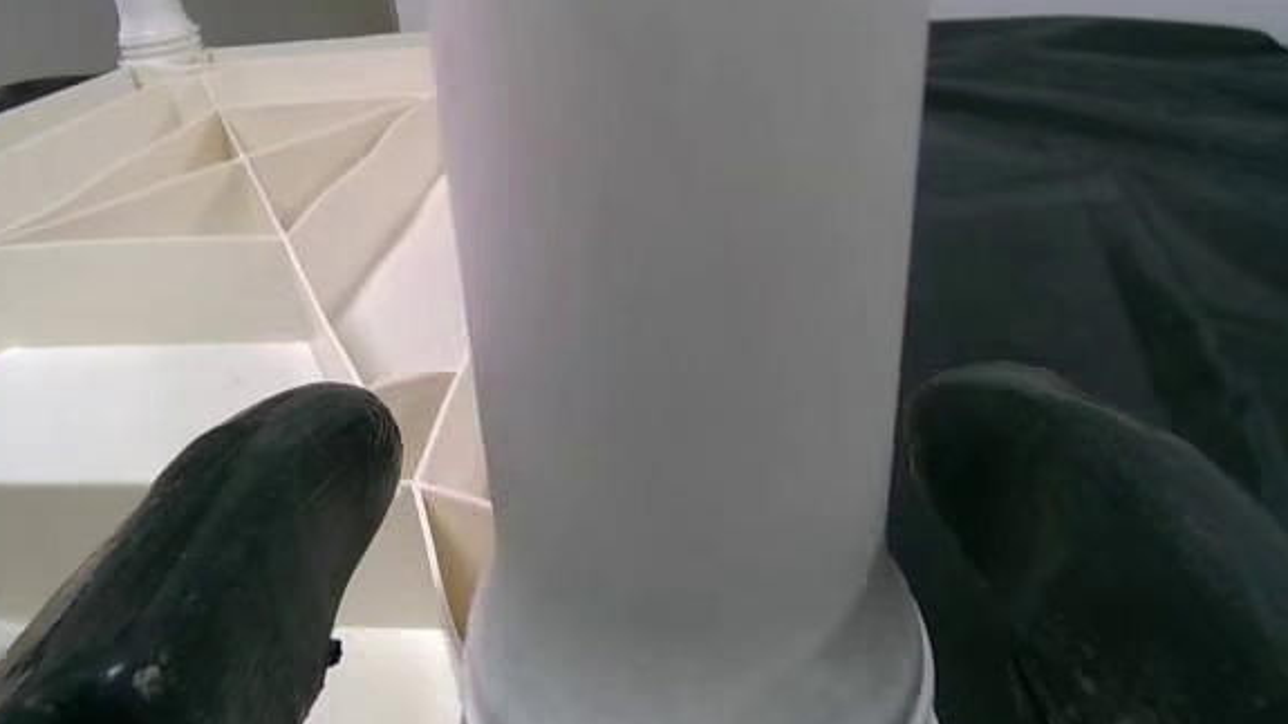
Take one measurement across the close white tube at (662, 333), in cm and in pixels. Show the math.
Actual size ≈ 3.3 cm
Edge pixels: (471, 333), (899, 333)
Apparent size = 899 - 471 = 428 px
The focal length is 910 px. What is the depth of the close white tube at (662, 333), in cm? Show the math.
Depth = focal length · actual size / apparent size = 910 · 3.3 / 428 = 7.0 cm
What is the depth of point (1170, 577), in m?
0.062
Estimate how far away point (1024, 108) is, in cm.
38.0
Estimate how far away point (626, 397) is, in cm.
6.7
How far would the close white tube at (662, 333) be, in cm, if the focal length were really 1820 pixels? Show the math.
Depth = focal length · actual size / apparent size = 1820 · 3.3 / 428 = 14.0 cm
